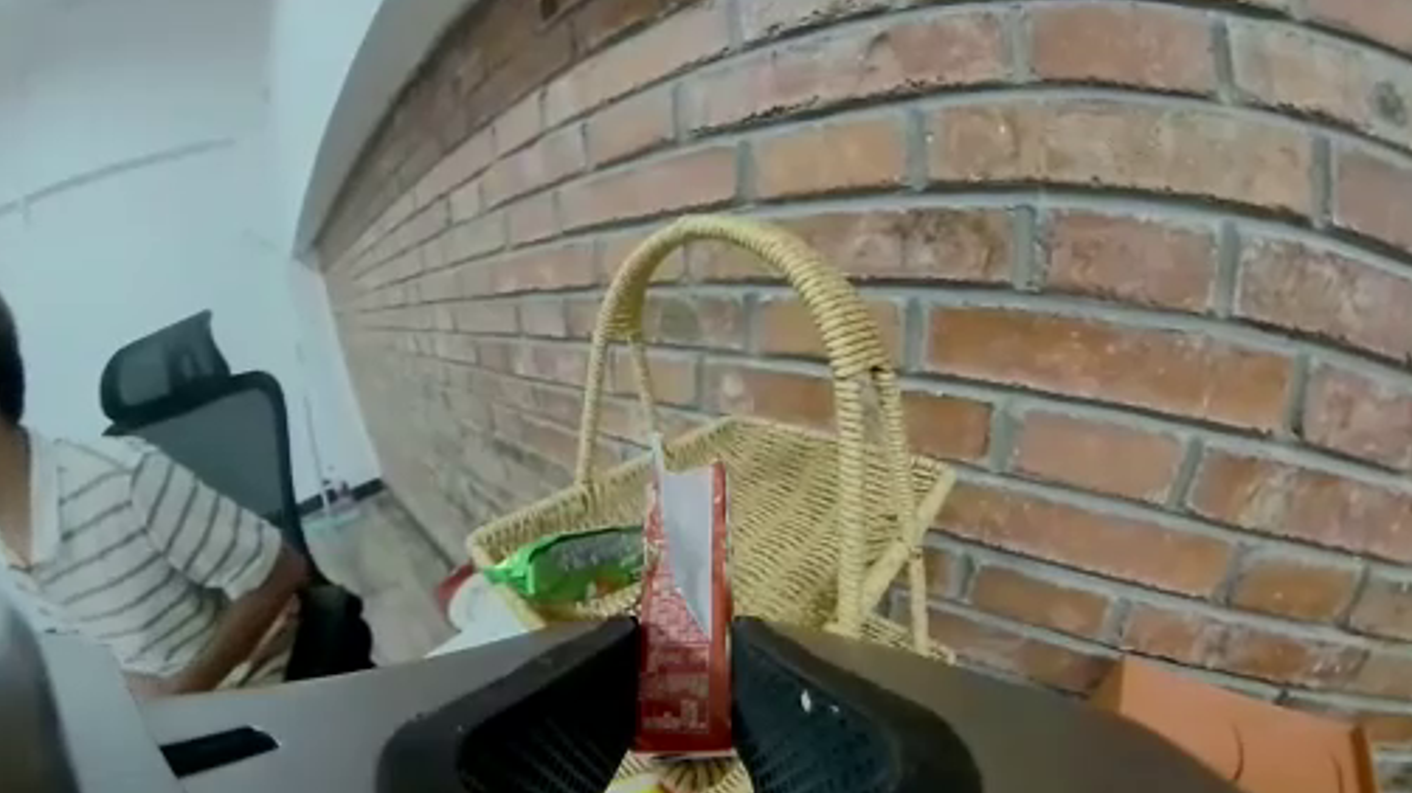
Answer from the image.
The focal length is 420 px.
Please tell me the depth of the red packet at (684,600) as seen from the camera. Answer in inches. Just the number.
4
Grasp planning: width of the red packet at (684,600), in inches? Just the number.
1
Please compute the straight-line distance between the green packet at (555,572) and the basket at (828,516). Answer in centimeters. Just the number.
15
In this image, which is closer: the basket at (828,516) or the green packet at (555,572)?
green packet
